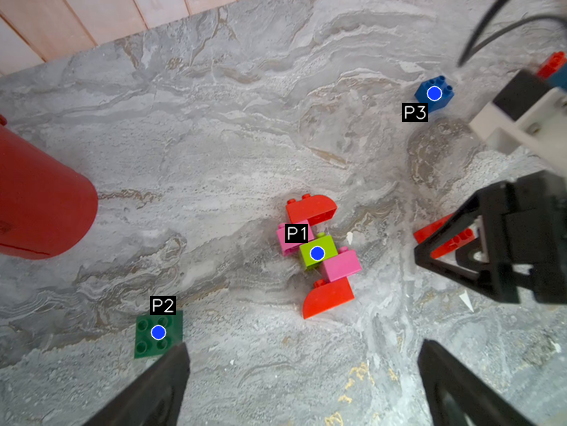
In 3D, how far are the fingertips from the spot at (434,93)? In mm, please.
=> 325
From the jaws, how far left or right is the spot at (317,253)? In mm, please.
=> right 12
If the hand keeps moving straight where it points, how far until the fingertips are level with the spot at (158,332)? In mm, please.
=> 76
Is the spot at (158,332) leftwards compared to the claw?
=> yes
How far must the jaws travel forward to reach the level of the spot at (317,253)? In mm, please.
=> 120
